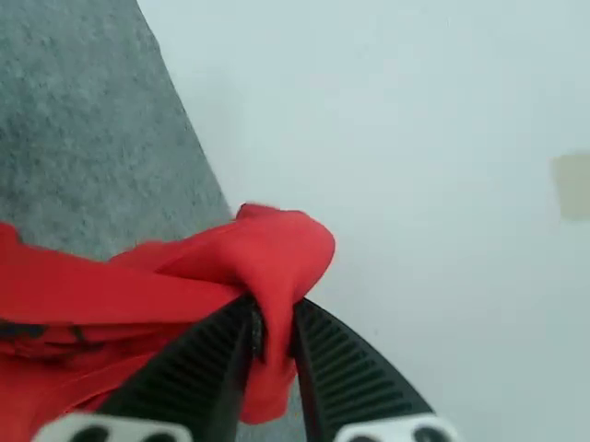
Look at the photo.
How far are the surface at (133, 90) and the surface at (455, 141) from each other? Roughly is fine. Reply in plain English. I get 33 cm.
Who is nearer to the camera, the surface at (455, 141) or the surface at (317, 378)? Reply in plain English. That's the surface at (317, 378).
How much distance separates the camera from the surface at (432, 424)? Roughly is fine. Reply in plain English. 7 cm or so.
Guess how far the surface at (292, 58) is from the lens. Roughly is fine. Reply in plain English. 42 cm, roughly.
